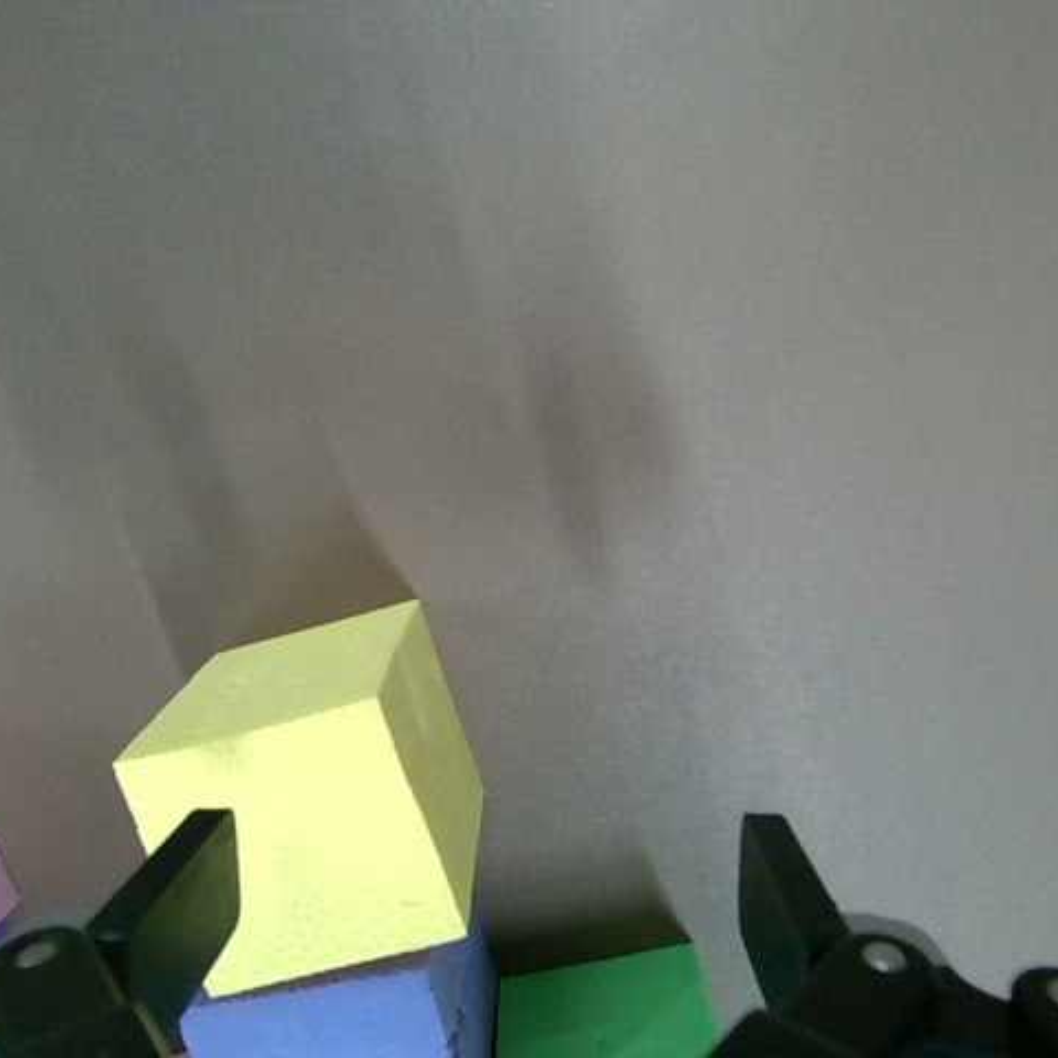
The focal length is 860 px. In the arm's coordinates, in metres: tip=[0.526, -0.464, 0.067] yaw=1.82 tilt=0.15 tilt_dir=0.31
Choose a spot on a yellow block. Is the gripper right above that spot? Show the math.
Yellow block: at (305, 805)
Where the gripper would land: (502, 701)
Offset right in the picture ≈ -0.038 m
Offset up in the picture ≈ 0.006 m, ignoring height (the point only appears below the landing spot because of the viewpoint)
Picture right, in the arm's axes = (cos(yaw), sin(yaw)) = (cos(1.82), sin(1.82)) = (-0.247, 0.969)
Picture up, in the arm's axes = (-sin(yaw), cos(yaw)) = (-0.969, -0.247)
Move = offset right × picture right + offset up × picture up = -0.038 × (-0.247, 0.969) + 0.006 × (-0.969, -0.247) = (0.004, -0.038) m
New position = tip + move = (0.526, -0.464) + (0.004, -0.038) = (0.530, -0.502) m
Distance to move = √(0.004² + (-0.038)²) = 0.038 m
Lined up (within 0.02 m)? 0.038 ≥ 0.02, so no
